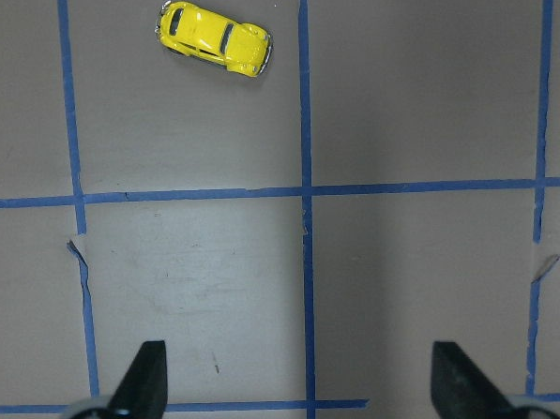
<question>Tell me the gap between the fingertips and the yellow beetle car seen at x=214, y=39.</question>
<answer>about 13.1 in</answer>
